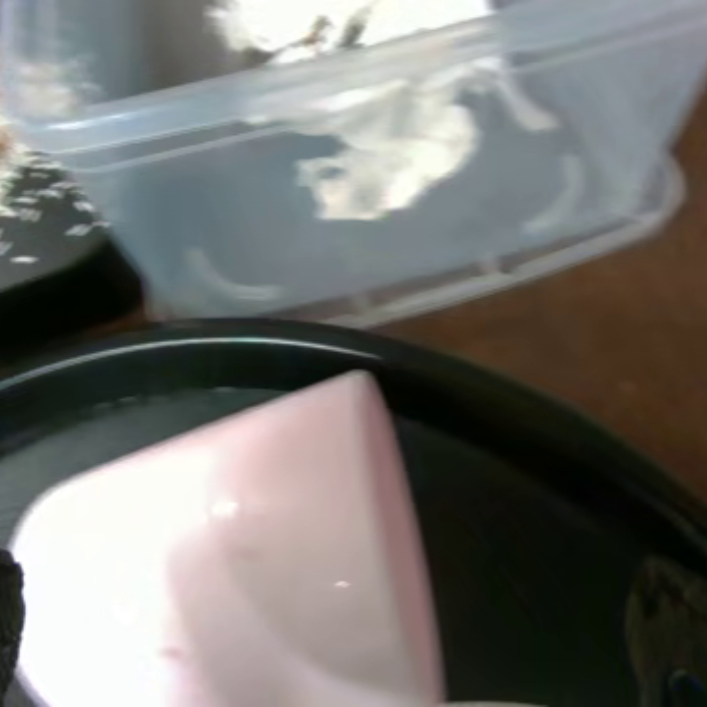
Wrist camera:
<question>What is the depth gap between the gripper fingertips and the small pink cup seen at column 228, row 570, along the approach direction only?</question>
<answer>About 2.9 cm along the axis.</answer>
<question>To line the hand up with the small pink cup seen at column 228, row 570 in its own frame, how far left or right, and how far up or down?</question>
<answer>Shift 1.9 cm to the left and 2.5 cm down.</answer>
